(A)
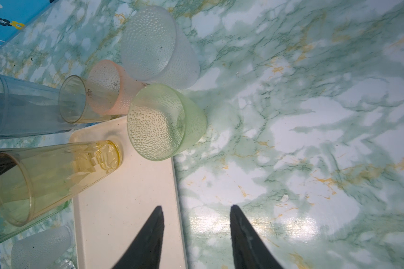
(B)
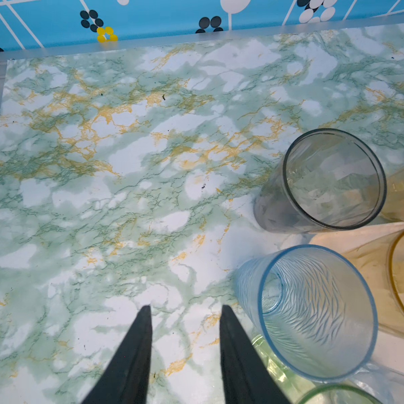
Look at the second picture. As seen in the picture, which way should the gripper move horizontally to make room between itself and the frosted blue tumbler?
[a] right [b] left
b
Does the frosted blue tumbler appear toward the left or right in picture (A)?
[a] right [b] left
b
